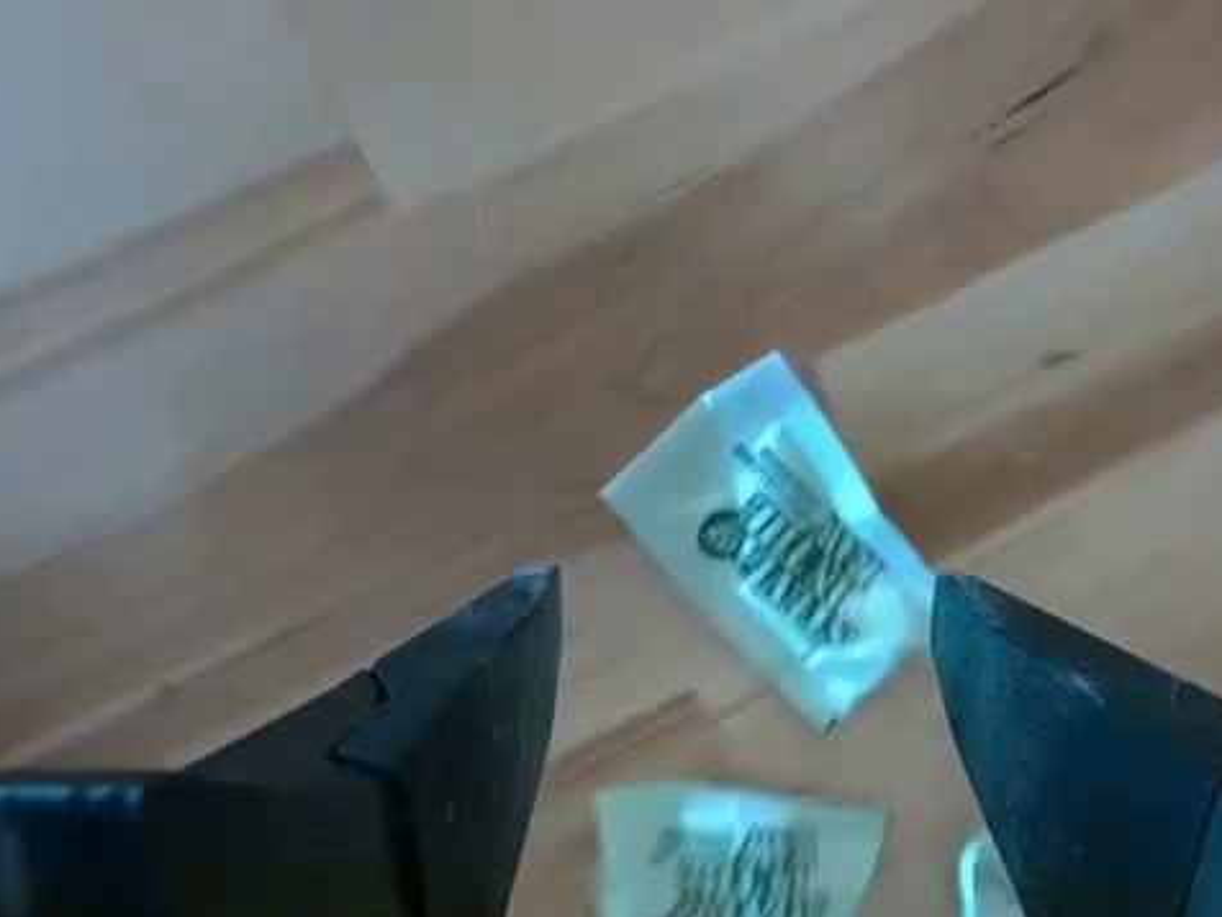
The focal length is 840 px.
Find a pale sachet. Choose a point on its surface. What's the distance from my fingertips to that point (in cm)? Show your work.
Where the fingertips would meet: pixel (760, 616), depth ≈ 11.0 cm
Pale sachet: pixel (743, 502), depth ≈ 13.5 cm
Forward = object depth - fingertip depth = 13.5 - 11.0 = 2.5 cm
Right of the fingertips ≈ 0.0 cm
Down from the fingertips ≈ -1.4 cm
Straight-line distance = √(forward² + right² + down²) = √(2.5² + 0.0² + (-1.4)²) = 2.9 cm
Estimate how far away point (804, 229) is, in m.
0.125
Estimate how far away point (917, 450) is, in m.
0.140
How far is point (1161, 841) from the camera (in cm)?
6.6
